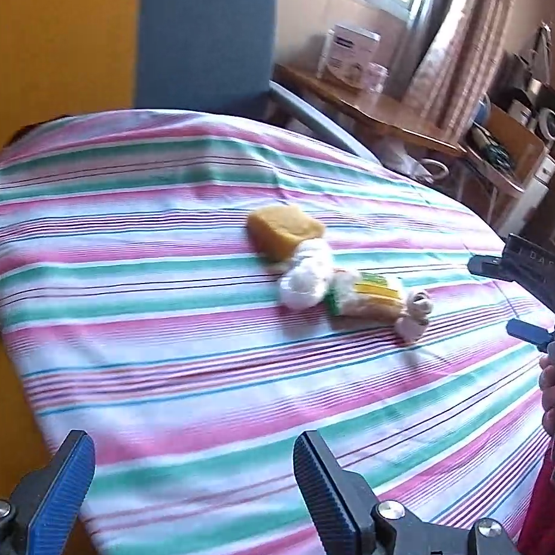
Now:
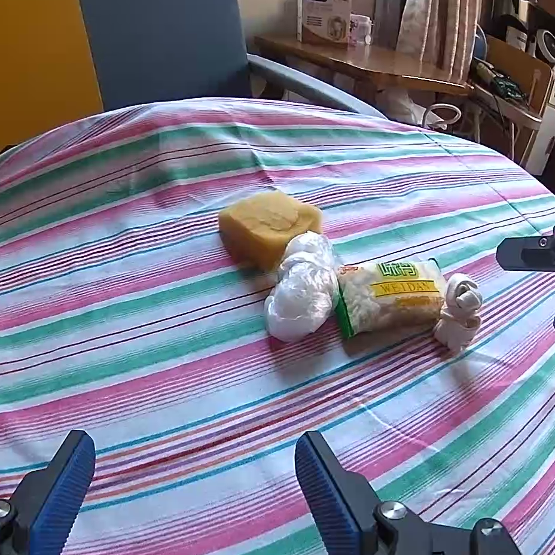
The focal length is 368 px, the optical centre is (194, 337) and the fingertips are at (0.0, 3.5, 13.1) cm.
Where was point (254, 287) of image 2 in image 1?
[269, 270]
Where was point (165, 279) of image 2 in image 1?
[204, 252]
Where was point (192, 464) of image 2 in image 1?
[222, 379]
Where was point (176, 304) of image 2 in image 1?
[211, 271]
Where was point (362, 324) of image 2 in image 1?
[345, 309]
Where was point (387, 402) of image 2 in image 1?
[357, 365]
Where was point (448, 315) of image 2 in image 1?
[407, 314]
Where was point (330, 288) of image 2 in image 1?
[327, 279]
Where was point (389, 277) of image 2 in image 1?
[367, 281]
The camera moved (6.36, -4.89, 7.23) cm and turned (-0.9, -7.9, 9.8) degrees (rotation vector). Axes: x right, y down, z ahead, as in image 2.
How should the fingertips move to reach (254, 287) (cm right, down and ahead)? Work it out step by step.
Match in image 1: (269, 270)
Lens distortion: small
Corrected for the turn = (269, 270) rotated by (0.9, 7.9, -9.8) degrees = (310, 245)
Disparity in x = 310 - 254 = 56 px
Pixels from centre = 310 - 194 = 116 px
Depth = (focal length × move right - pixels from centre × move ahead) / disparity = (368 × 6.36 - 116 × 7.23) / 56 = (2340.48 - 838.68) / 56 = 1501.8 / 56 = 26.8 cm
Right of the camera = (x - centre x) × depth / focal length = (254 - 194) × 26.8 / 368 = 4.4 cm
Down from the camera = (y - centre y) × depth / focal length = (287 - 337) × 26.8 / 368 = -3.6 cm
Offset = (right, down, depth) - fingertips = (4.4, -3.6, 26.8) - (0.0, 3.5, 13.1) = (4.4, -7.1, 13.7) cm
If I closed now, would that point be between the fingertips? no
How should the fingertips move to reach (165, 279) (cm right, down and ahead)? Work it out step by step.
Match in image 1: (204, 252)
Lens distortion: small
Corrected for the turn = (204, 252) rotated by (0.9, 7.9, -9.8) degrees = (240, 240)
Disparity in x = 240 - 165 = 75 px
Pixels from centre = 240 - 194 = 46 px
Depth = (focal length × move right - pixels from centre × move ahead) / disparity = (368 × 6.36 - 46 × 7.23) / 75 = (2340.48 - 332.58) / 75 = 2007.9 / 75 = 26.8 cm
Right of the camera = (x - centre x) × depth / focal length = (165 - 194) × 26.8 / 368 = -2.1 cm
Down from the camera = (y - centre y) × depth / focal length = (279 - 337) × 26.8 / 368 = -4.2 cm
Offset = (right, down, depth) - fingertips = (-2.1, -4.2, 26.8) - (0.0, 3.5, 13.1) = (-2.1, -7.7, 13.7) cm
If I closed now, would that point be between the fingertips? no
